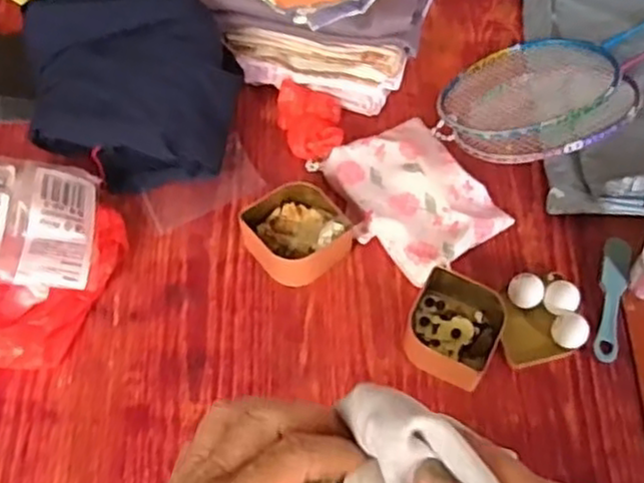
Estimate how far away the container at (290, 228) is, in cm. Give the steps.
Edge pixels: (266, 195), (329, 270)
Real size: about 11.5 cm
Size in the image = sqrt((329 - 266)^2 + (270 - 195)^2) = 98 px
Focal length: about 730 px
Depth = focal length * real size / size in the image = 730 * 11.5 / 98 = 85.7 cm
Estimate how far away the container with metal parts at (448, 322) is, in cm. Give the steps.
Edge pixels: (476, 281), (432, 376)
Real size: about 11.5 cm
Size in the image = sqrt((476 - 432)^2 + (376 - 281)^2) = 105 px
Depth = focal length * real size / size in the image = 730 * 11.5 / 105 = 80.0 cm
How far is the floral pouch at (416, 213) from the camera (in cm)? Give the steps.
Edge pixels: (343, 145), (450, 266)
Real size: about 19.8 cm
Size in the image = sqrt((450 - 343)^2 + (266 - 145)^2) = 162 px
Depth = focal length * real size / size in the image = 730 * 19.8 / 162 = 89.2 cm
